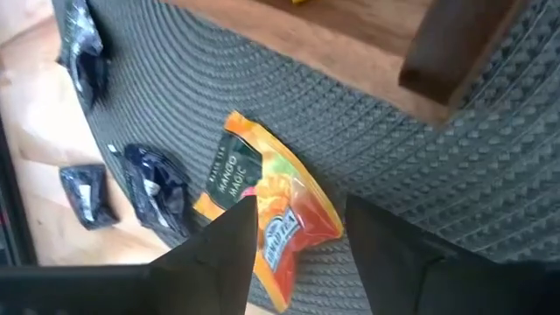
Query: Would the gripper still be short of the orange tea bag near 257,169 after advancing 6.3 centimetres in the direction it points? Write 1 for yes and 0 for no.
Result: 0
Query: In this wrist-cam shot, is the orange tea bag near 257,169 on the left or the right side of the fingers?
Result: left
